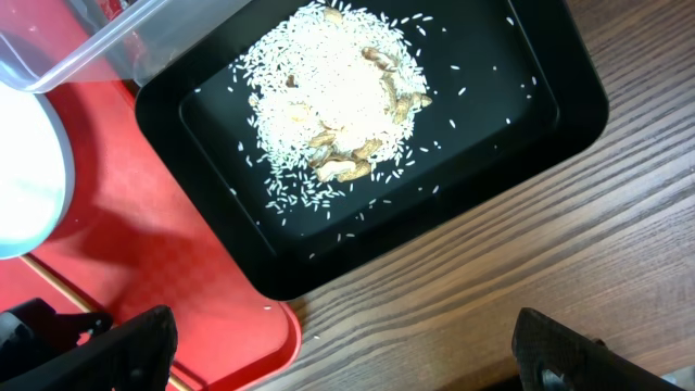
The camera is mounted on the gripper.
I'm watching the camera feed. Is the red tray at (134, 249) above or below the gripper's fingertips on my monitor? above
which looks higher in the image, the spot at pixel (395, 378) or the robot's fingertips the robot's fingertips
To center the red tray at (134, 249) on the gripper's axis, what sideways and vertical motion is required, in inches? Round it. 8 left, 4 down
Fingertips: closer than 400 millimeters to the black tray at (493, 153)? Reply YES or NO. YES
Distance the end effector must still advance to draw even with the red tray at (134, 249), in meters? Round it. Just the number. 0.20
